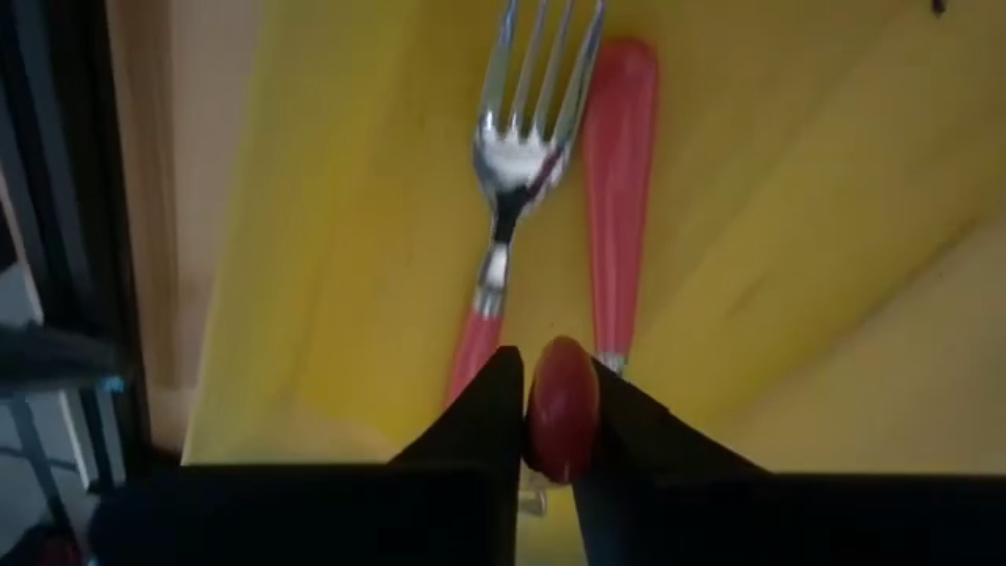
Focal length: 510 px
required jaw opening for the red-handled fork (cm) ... 1.1
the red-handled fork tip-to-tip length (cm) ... 2.4
